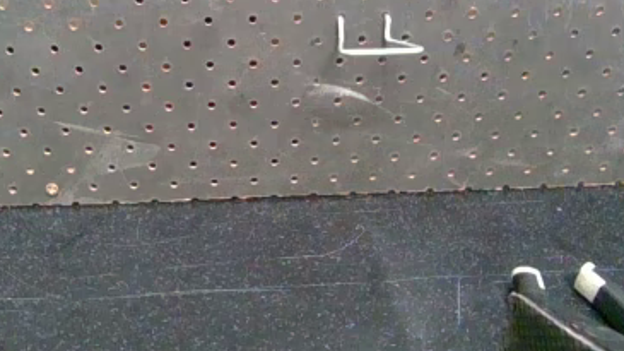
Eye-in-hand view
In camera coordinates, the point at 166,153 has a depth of 342 millimetres.
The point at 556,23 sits 350 millimetres from the camera.
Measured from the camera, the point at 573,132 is 387 millimetres away.
